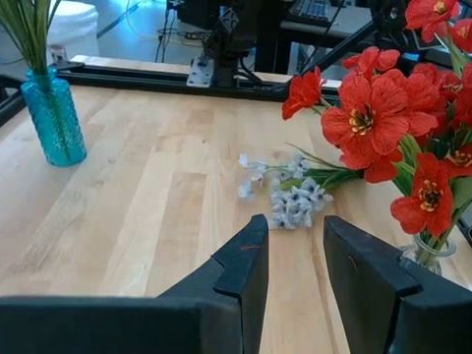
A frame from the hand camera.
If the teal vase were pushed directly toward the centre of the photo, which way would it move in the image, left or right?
right

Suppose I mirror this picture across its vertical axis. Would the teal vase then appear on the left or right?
right

